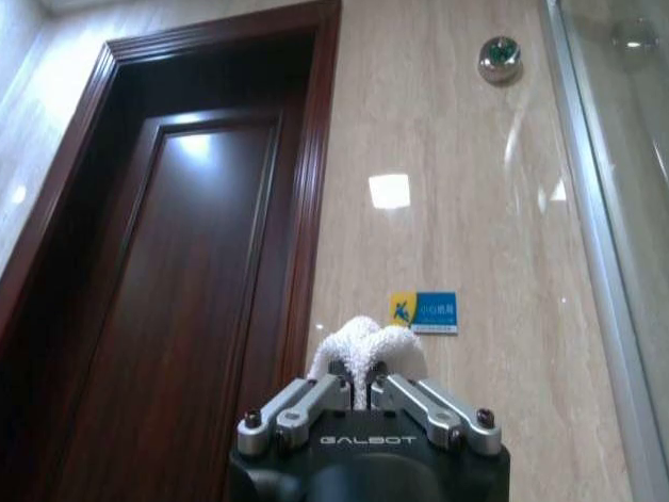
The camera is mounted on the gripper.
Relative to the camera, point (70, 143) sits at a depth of 1035 mm.
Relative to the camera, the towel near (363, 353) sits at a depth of 186 mm.
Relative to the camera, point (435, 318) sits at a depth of 622 mm.
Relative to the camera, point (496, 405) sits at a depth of 548 mm.
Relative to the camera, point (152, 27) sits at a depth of 1208 mm.
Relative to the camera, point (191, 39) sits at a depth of 1087 mm.
